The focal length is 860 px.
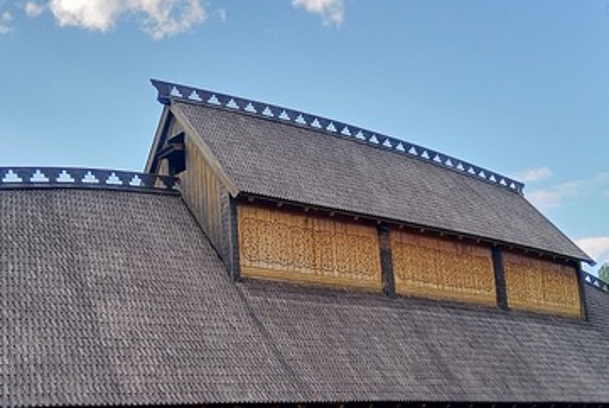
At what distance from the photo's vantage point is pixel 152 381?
57.4ft

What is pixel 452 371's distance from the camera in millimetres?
23518

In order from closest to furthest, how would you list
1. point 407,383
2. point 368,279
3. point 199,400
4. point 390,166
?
point 199,400 < point 407,383 < point 368,279 < point 390,166

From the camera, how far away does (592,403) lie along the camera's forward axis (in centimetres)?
2658

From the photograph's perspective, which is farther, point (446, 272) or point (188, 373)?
point (446, 272)

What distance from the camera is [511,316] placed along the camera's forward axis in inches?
1168

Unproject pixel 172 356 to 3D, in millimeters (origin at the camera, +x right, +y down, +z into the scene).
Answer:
(-2854, 3309, 18480)

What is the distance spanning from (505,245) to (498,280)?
1.50m

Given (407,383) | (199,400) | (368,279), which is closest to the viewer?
(199,400)

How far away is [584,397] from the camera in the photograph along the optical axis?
26.6 m

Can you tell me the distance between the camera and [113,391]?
16.8 metres

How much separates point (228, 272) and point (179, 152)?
542 centimetres

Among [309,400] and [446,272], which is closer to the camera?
[309,400]

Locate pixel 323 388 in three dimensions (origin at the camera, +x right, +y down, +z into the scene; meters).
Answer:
(0.43, 4.25, 19.70)

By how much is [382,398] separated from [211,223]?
687cm

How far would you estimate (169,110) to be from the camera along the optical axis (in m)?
26.0

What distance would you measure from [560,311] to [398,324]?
11.1 metres

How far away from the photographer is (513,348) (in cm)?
2710

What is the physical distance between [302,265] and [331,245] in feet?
4.86

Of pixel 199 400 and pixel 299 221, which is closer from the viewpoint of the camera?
pixel 199 400

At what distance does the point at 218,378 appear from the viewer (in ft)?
60.3

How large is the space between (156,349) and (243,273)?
4.63 metres

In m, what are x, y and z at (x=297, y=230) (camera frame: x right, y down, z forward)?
(-0.19, 0.75, 24.48)
